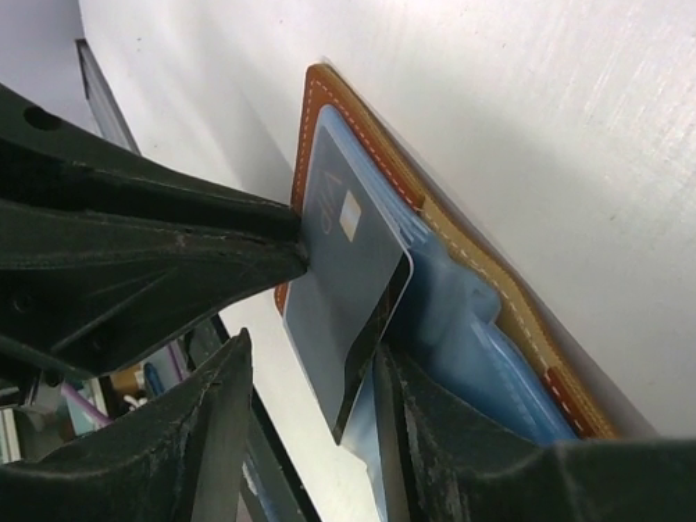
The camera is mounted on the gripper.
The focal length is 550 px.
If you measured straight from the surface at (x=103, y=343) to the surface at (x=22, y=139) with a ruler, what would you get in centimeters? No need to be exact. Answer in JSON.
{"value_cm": 7}
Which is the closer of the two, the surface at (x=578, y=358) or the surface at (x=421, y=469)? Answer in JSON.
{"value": "surface at (x=421, y=469)"}
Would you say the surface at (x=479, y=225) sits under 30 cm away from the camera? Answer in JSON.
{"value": true}
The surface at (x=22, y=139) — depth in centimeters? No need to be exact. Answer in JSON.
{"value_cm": 14}
